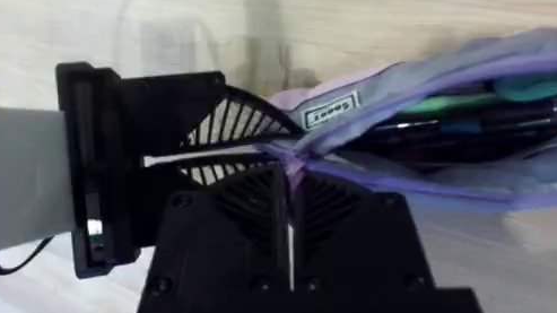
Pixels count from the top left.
> Find the depth of the pens near (482, 111).
A) 49.8cm
B) 13.2cm
C) 25.6cm
C) 25.6cm
> Which is at a greater distance from the camera, the spot at (469, 255) or the spot at (376, 252)?
A) the spot at (376, 252)
B) the spot at (469, 255)
B) the spot at (469, 255)
> Check whether the spot at (418, 18) lies at a greater depth than the spot at (296, 85).
A) No
B) Yes
A) No
> What is the distance between the camera and the spot at (0, 5)?
A) 33.6cm
B) 66.2cm
C) 47.1cm
C) 47.1cm
> How far away does the spot at (468, 130) sit from the point where this was shot?
A) 26.1cm
B) 12.1cm
C) 5.6cm
A) 26.1cm
> Is distance camera to the spot at (194, 33) smaller than 84cm?
A) No
B) Yes
B) Yes
> How far apart, point to point, are the pens near (482, 111) and the spot at (468, 130), in cm?
1.5cm.
> Measure how far the spot at (0, 5) and the spot at (194, 33) are from each other.
A) 63.1cm
B) 27.0cm
C) 41.3cm
B) 27.0cm
